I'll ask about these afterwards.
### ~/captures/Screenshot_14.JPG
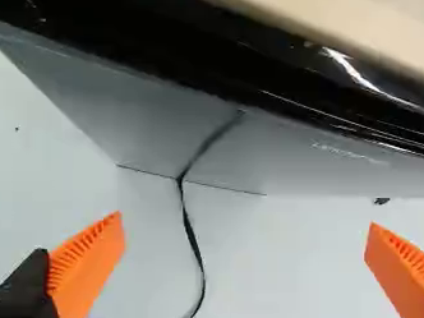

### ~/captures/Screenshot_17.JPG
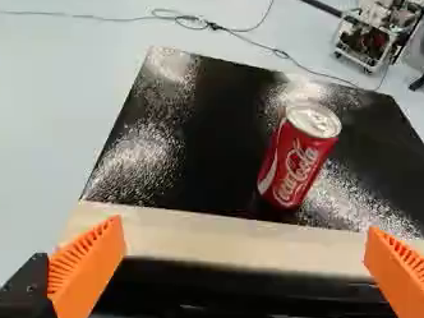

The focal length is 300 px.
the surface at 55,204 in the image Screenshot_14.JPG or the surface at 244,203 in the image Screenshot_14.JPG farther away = surface at 244,203 in the image Screenshot_14.JPG
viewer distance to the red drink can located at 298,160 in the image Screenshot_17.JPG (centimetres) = 30
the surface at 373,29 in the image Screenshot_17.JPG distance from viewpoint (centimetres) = 255
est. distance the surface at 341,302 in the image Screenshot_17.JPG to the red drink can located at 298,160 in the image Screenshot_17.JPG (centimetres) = 15
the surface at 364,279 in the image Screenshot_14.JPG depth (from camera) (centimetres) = 105
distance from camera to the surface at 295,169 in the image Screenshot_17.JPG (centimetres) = 31
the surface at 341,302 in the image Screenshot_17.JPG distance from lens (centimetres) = 28
